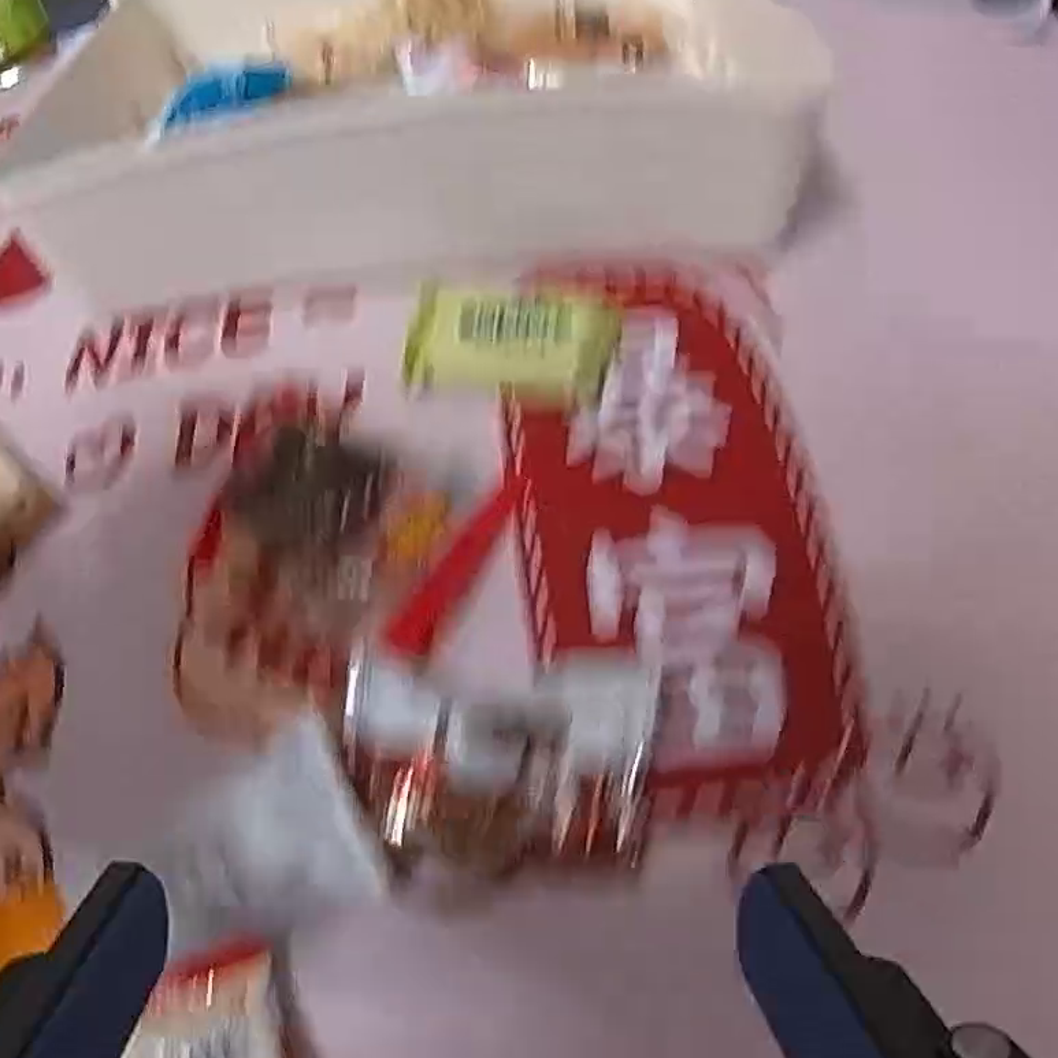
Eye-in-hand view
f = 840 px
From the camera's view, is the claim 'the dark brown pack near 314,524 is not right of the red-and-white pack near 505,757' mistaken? No
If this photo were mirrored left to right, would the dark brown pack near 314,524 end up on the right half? Yes
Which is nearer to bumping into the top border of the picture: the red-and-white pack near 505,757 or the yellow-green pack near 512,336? The yellow-green pack
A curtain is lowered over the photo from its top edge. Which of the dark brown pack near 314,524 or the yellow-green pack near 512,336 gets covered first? The yellow-green pack
